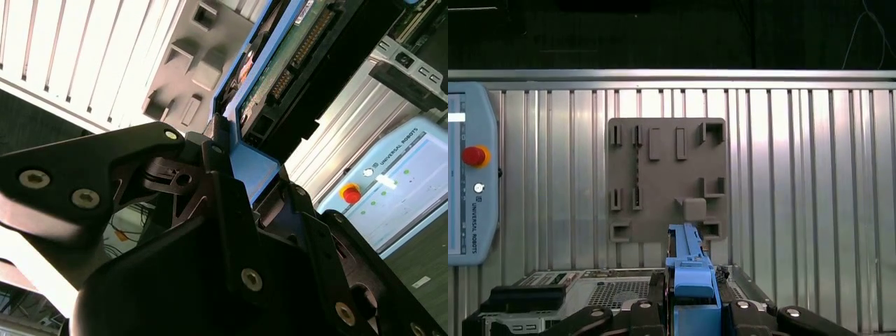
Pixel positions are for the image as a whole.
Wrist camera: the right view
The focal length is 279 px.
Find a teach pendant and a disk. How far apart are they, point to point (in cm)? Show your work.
Teach pendant: at (470, 175), depth ≈ 43.6 cm
Disk: at (690, 276), depth ≈ 13.4 cm
Difference in the image plane ≈ 33.2 cm
Depth difference = 43.6 − 13.4 = 30.2 cm
Distance = √(difference in the image plane² + depth difference²) = √(33.2² + 30.2²) = 44.9 cm
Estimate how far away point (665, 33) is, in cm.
131.4
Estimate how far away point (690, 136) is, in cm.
48.8
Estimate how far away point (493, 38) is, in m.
1.27
